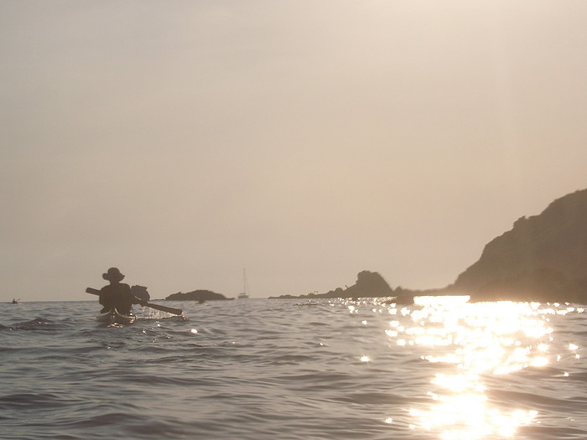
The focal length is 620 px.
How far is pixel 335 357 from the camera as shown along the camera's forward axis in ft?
55.0

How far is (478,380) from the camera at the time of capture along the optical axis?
42.2ft

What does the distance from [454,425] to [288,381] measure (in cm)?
452

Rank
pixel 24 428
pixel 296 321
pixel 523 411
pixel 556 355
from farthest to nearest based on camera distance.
pixel 296 321
pixel 556 355
pixel 523 411
pixel 24 428

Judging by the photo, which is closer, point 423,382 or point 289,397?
point 289,397

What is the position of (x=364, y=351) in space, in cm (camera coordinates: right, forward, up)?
(213, 1855, -396)

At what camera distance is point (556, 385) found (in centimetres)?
1248

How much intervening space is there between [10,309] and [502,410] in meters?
59.4

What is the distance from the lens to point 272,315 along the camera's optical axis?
44188 mm

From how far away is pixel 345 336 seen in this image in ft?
79.4

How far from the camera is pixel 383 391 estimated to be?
11297 millimetres

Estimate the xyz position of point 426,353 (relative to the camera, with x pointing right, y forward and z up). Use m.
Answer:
(3.96, 18.41, -3.98)

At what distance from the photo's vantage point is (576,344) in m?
20.8

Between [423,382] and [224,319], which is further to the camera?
[224,319]

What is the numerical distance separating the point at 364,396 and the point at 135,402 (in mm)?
3877

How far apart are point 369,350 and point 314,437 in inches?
447

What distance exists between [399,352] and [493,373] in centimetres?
476

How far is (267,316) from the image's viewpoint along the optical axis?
139 ft

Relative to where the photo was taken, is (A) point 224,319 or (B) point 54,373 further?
(A) point 224,319

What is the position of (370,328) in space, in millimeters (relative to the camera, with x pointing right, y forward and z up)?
(3669, 29516, -5212)

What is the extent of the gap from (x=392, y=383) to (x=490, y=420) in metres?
3.49

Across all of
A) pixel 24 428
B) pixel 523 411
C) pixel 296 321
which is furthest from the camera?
pixel 296 321

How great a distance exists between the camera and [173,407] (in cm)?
937
